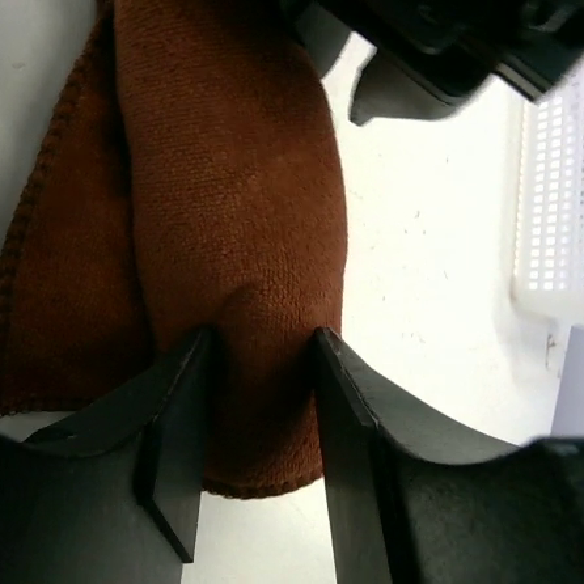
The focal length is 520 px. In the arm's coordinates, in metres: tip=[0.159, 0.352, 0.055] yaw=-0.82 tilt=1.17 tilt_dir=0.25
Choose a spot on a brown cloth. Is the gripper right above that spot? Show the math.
Brown cloth: pixel (228, 231)
Spot straight below the gripper: (262, 339)
Gap right in the picture ≈ -0.020 m
Gap up in the picture ≈ 0.028 m
Picture right, in the arm's axes = (cos(yaw), sin(yaw)) = (cos(-0.82), sin(-0.82)) = (0.682, -0.731)
Picture up, in the arm's axes = (-sin(yaw), cos(yaw)) = (0.731, 0.682)
Move = gap right · picture right + gap up · picture up = -0.020 · (0.682, -0.731) + 0.028 · (0.731, 0.682) = (0.007, 0.034) m
Target = tip + move = (0.159, 0.352) + (0.007, 0.034) = (0.166, 0.386) m
Length of the move = √(0.007² + 0.034²) = 0.035 m
Lined up (within 0.02 m)? 0.035 ≥ 0.02, so no
